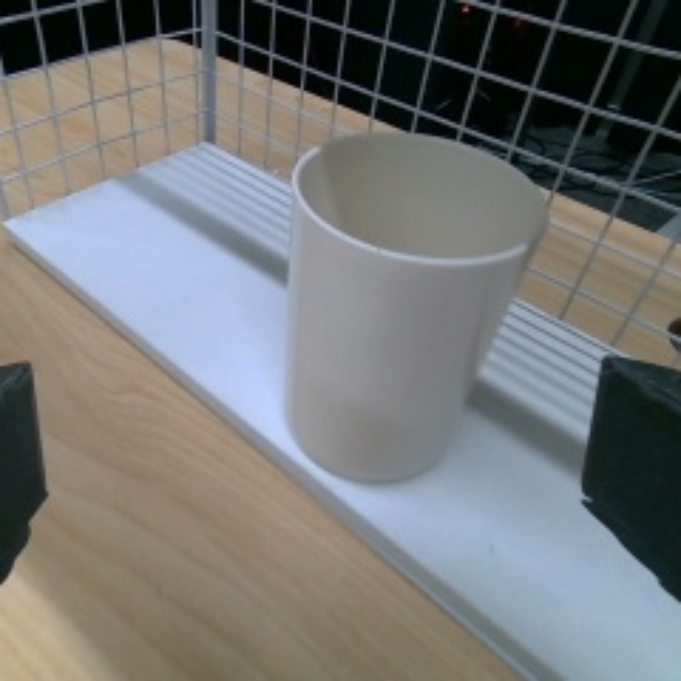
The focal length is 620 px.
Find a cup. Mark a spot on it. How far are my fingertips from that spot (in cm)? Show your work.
Where the fingertips would meet: at (305, 376), depth ~ 11.2 cm
Cup: at (410, 299), depth ~ 15.9 cm
Ahead = object depth - fingertip depth = 15.9 - 11.2 = 4.7 cm
Right of the fingertips ~ 3.0 cm
Down from the fingertips ~ -1.7 cm
Total distance = sqrt(ahead**2 + right**2 + down**2) = sqrt(4.7**2 + 3.0**2 + (-1.7)**2) = 5.8 cm
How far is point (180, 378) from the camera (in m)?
0.27
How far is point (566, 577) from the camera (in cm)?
20.0
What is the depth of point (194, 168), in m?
0.39
